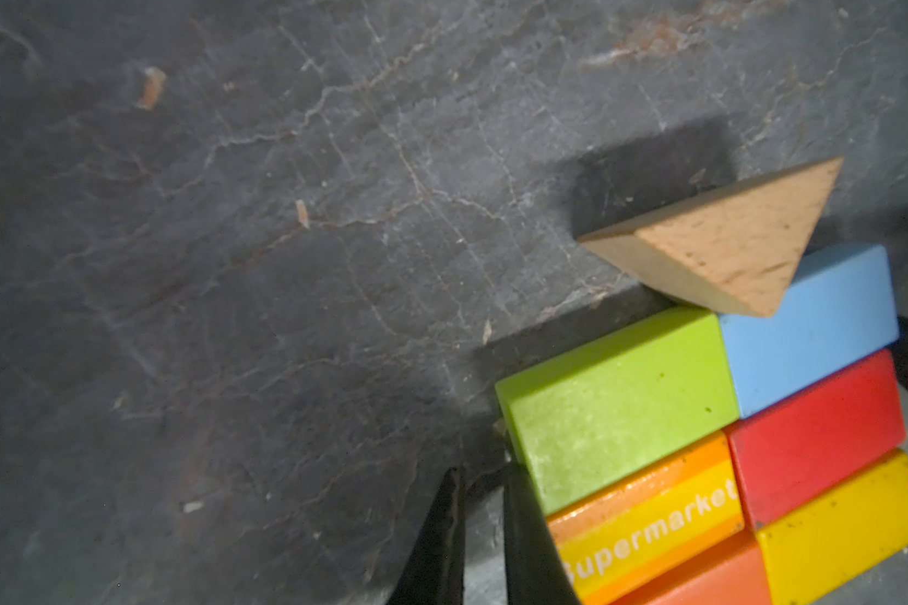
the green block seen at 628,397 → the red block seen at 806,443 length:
6 centimetres
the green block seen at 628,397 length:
6 centimetres
